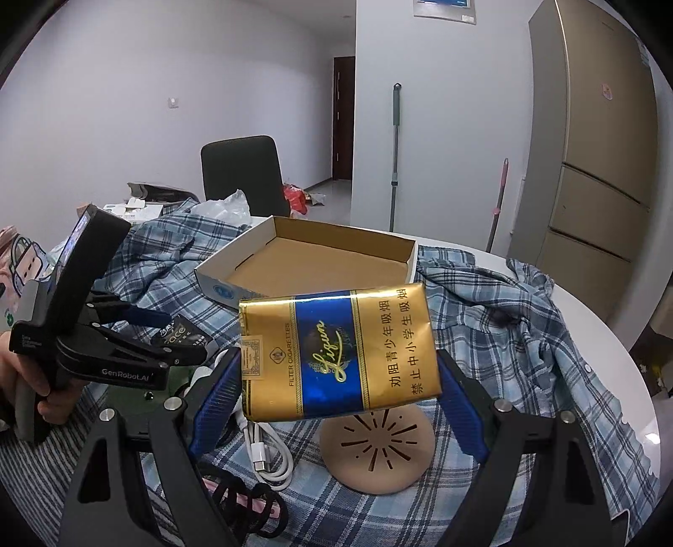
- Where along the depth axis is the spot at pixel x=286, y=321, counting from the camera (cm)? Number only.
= 11.0
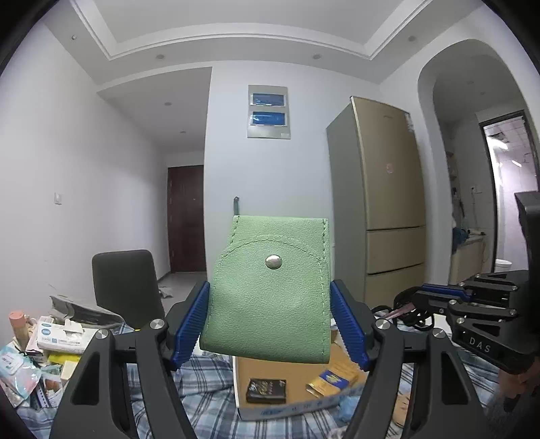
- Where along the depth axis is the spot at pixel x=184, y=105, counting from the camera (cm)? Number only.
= 206.6
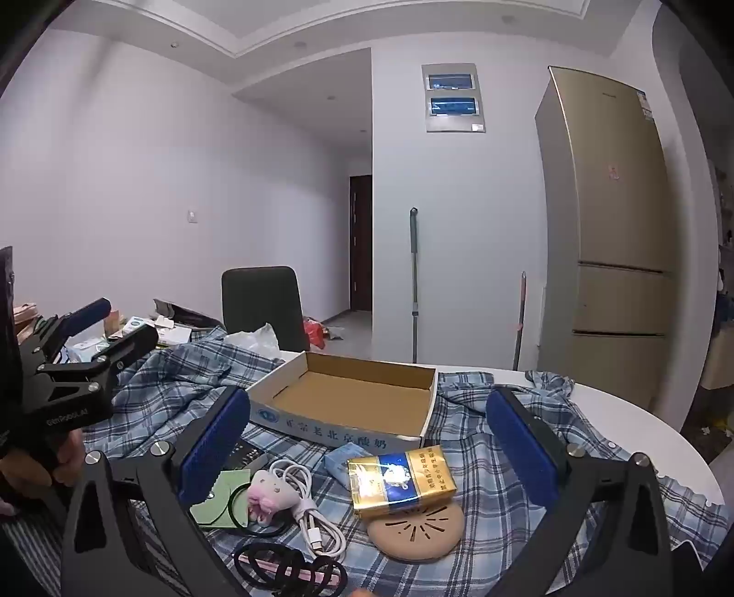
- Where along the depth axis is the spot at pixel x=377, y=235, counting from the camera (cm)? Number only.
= 152.6
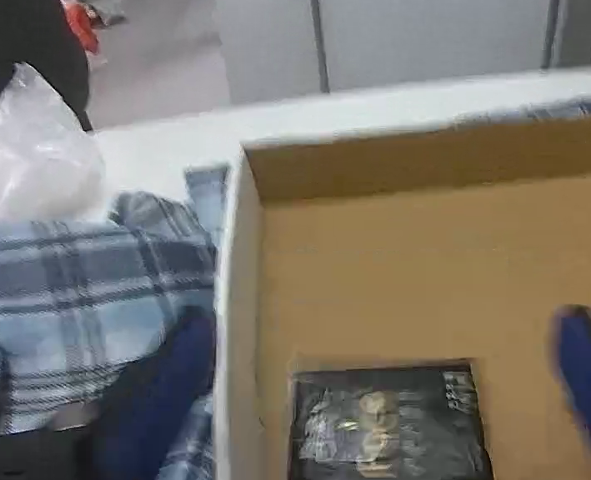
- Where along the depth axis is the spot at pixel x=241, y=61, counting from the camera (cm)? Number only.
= 133.7
